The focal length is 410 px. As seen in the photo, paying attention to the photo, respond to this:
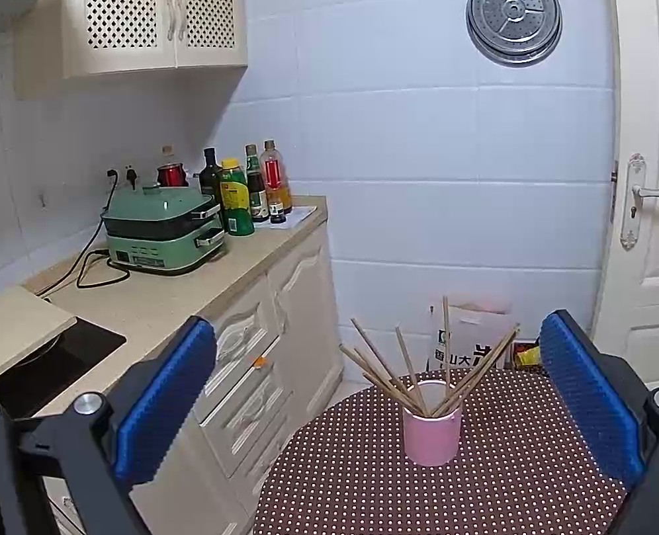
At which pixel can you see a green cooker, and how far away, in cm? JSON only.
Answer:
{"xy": [164, 227], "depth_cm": 94.4}

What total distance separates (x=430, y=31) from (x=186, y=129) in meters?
0.975

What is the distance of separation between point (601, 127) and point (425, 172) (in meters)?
0.562

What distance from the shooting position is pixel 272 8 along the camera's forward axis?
115.5 cm

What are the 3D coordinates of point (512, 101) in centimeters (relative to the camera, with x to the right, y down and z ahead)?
(51.7, -46.3, 100.4)

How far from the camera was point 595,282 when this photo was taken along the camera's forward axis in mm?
1122

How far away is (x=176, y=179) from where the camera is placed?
1233 millimetres

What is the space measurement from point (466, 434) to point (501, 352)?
0.191m

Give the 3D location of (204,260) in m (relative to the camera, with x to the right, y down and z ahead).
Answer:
(-0.339, -0.012, 1.074)

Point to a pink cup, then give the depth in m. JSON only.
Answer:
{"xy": [430, 430], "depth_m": 0.485}

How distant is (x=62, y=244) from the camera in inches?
40.78

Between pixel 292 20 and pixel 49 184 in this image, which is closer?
pixel 49 184

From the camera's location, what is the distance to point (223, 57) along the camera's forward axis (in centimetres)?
115.7

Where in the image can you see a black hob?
(44, 380)

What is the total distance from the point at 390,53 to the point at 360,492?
111.7cm

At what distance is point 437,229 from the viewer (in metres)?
1.266

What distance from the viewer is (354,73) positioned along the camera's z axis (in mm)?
1151

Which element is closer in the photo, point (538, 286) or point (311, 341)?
point (538, 286)

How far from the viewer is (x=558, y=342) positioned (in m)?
0.093

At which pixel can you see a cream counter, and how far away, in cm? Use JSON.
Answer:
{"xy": [164, 297], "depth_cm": 89.8}

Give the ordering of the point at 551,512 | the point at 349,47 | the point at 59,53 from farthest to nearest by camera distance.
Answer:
the point at 349,47 > the point at 59,53 > the point at 551,512
